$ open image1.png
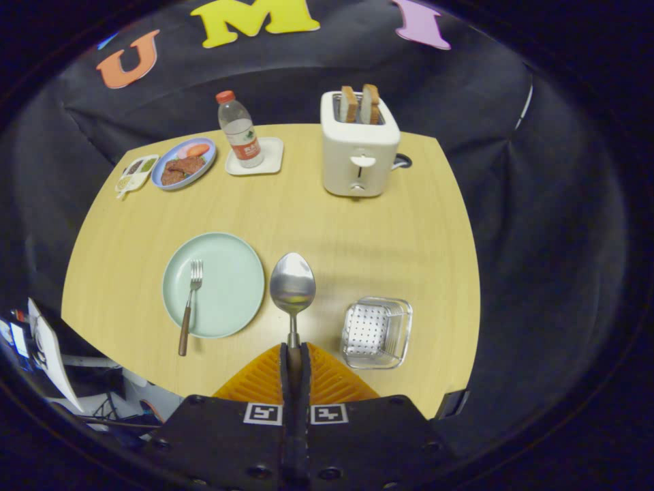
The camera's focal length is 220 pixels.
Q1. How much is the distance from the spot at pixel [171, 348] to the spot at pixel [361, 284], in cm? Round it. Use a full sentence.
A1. In the real scene, the spot at pixel [171, 348] and the spot at pixel [361, 284] are separated by 39 centimeters, point to point.

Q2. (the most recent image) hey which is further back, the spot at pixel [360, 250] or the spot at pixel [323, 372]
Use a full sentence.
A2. Ranking the spot at pixel [360, 250] and the spot at pixel [323, 372] by depth, the farther comes out as the spot at pixel [360, 250].

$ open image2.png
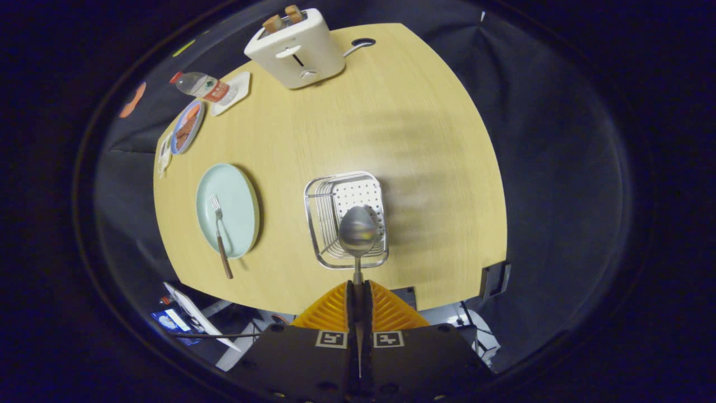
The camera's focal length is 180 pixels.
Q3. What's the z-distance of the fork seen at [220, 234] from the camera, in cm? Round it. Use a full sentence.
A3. The fork seen at [220, 234] appears at a camera distance of 30 centimeters.

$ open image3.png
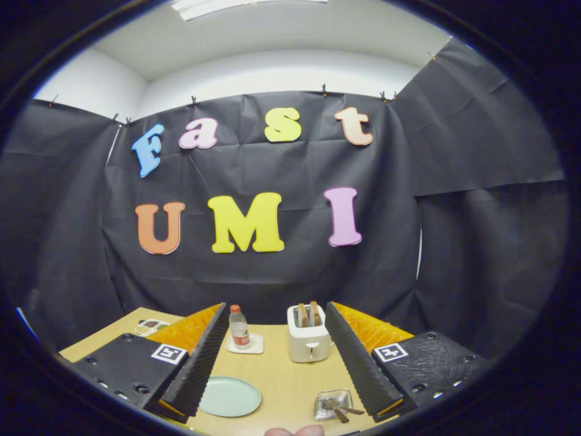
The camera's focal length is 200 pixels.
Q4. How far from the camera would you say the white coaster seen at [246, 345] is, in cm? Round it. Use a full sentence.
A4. From the lens, the white coaster seen at [246, 345] is about 52 centimeters away.

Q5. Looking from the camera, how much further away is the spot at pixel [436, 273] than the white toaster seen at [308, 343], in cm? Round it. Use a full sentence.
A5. From the camera, the spot at pixel [436, 273] is more distant than the white toaster seen at [308, 343] by 22 centimeters.

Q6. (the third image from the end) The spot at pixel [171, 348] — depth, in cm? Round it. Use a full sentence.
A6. The camera is separated from the spot at pixel [171, 348] by 29 centimeters.

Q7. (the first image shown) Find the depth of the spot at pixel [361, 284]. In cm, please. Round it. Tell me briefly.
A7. The depth of the spot at pixel [361, 284] is 37 centimeters.

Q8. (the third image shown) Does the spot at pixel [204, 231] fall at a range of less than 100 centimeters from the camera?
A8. yes

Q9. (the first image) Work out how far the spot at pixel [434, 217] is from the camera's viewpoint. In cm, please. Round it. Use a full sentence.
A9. From the lens, the spot at pixel [434, 217] is about 43 centimeters away.

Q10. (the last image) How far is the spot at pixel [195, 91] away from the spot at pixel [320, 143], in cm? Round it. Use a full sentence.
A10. The real-world distance between the spot at pixel [195, 91] and the spot at pixel [320, 143] is approximately 100 centimeters.

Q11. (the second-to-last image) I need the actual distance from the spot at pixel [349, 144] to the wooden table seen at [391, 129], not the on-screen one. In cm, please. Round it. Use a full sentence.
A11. distance from the spot at pixel [349, 144] to the wooden table seen at [391, 129] is roughly 7 centimeters

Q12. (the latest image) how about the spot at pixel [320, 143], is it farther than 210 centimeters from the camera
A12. no

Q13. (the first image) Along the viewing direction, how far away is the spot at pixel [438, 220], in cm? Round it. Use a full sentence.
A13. The z-distance from the camera to the spot at pixel [438, 220] is 43 centimeters.

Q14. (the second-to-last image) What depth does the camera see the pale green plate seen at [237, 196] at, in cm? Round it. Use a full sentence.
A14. Judging by eye, the pale green plate seen at [237, 196] is 29 centimeters from the camera.

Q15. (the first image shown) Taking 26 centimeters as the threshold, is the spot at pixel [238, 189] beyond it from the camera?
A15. yes

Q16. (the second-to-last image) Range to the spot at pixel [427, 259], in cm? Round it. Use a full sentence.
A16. Measured from the camera, the spot at pixel [427, 259] is 28 centimeters away.

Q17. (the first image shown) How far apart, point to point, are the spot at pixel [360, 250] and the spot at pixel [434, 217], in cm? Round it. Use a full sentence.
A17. The segment joining the spot at pixel [360, 250] and the spot at pixel [434, 217] has a length of 20 centimeters.

